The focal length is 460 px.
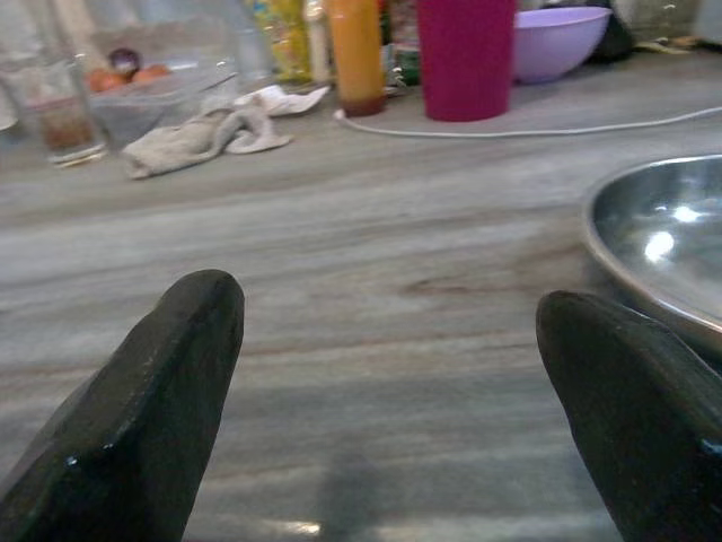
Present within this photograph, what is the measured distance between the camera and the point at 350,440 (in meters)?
0.154

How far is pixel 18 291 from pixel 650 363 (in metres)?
0.322

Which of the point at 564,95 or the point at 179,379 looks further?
the point at 564,95

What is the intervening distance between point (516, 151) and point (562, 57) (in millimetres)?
209

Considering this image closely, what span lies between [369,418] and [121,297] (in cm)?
16.7

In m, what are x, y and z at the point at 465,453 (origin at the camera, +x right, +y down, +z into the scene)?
(0.032, 0.058, 0.144)

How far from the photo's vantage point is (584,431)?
8.4cm

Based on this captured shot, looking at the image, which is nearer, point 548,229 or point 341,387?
point 341,387

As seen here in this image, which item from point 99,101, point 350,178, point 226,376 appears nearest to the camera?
point 226,376

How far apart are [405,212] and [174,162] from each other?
247mm

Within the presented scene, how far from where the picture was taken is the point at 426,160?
359 mm

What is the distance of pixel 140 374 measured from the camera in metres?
0.062

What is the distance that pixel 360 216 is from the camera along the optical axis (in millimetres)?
292

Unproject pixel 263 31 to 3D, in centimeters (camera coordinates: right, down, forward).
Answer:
(-14.9, -34.6, 64.8)

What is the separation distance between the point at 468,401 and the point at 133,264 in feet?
0.722

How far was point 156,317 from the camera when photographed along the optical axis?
0.247 ft

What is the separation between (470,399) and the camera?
0.162m

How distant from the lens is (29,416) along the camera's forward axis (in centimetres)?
18.3

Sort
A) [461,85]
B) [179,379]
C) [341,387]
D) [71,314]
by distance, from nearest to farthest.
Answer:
1. [179,379]
2. [341,387]
3. [71,314]
4. [461,85]

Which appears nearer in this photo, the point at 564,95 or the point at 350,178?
the point at 350,178

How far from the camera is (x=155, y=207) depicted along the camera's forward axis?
350 millimetres

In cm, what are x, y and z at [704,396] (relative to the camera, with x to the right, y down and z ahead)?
(4.5, 1.7, 6.0)

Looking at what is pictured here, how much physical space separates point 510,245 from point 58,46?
1.575ft
